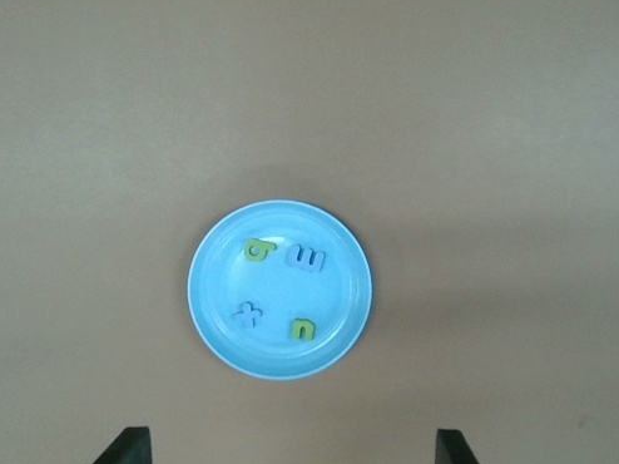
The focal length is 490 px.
depth at the blue plate:
55 cm.
the blue plate span across:
20 cm.
